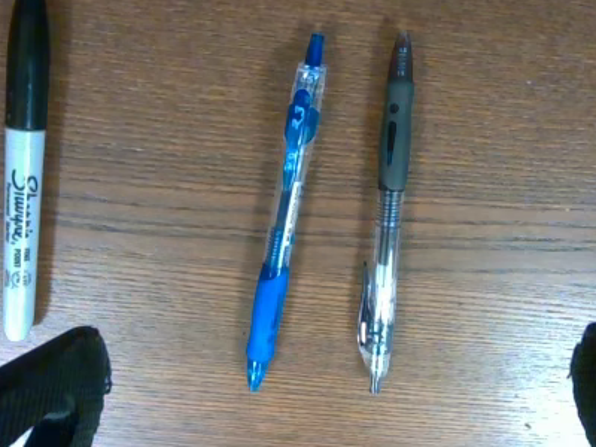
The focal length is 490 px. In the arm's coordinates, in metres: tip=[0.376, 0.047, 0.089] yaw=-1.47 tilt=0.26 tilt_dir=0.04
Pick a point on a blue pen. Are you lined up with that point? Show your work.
Blue pen: pixel (310, 73)
Where the gripper would land: (340, 217)
Gap right in the picture ≈ -0.010 m
Gap up in the picture ≈ 0.055 m
Picture right, in the arm's axes = (cos(yaw), sin(yaw)) = (cos(-1.47), sin(-1.47)) = (0.101, -0.995)
Picture up, in the arm's axes = (-sin(yaw), cos(yaw)) = (0.995, 0.101)
Move = gap right × picture right + gap up × picture up = -0.010 × (0.101, -0.995) + 0.055 × (0.995, 0.101) = (0.054, 0.016) m
Target = tip + move = (0.376, 0.047) + (0.054, 0.016) = (0.430, 0.063) m
Distance to move = √(0.054² + 0.016²) = 0.056 m
Lined up (within 0.02 m)? 0.056 ≥ 0.02, so no
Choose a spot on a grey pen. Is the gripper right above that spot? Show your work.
Grey pen: pixel (380, 277)
Where the gripper would land: (340, 217)
Gap right in the picture ≈ 0.016 m
Gap up in the picture ≈ -0.023 m
Picture right, in the arm's axes = (cos(yaw), sin(yaw)) = (cos(-1.47), sin(-1.47)) = (0.101, -0.995)
Picture up, in the arm's axes = (-sin(yaw), cos(yaw)) = (0.995, 0.101)
Move = gap right × picture right + gap up × picture up = 0.016 × (0.101, -0.995) + (-0.023) × (0.995, 0.101) = (-0.021, -0.018) m
Target = tip + move = (0.376, 0.047) + (-0.021, -0.018) = (0.355, 0.029) m
Distance to move = √((-0.021)² + (-0.018)²) = 0.028 m
Lined up (within 0.02 m)? 0.028 ≥ 0.02, so no
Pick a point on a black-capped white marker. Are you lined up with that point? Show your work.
Black-capped white marker: pixel (29, 43)
Where the gripper would land: (340, 217)
Gap right in the picture ≈ -0.107 m
Gap up in the picture ≈ 0.065 m
Picture right, in the arm's axes = (cos(yaw), sin(yaw)) = (cos(-1.47), sin(-1.47)) = (0.101, -0.995)
Picture up, in the arm's axes = (-sin(yaw), cos(yaw)) = (0.995, 0.101)
Move = gap right × picture right + gap up × picture up = -0.107 × (0.101, -0.995) + 0.065 × (0.995, 0.101) = (0.054, 0.113) m
Target = tip + move = (0.376, 0.047) + (0.054, 0.113) = (0.430, 0.160) m
Distance to move = √(0.054² + 0.113²) = 0.125 m
Lined up (within 0.02 m)? 0.125 ≥ 0.02, so no
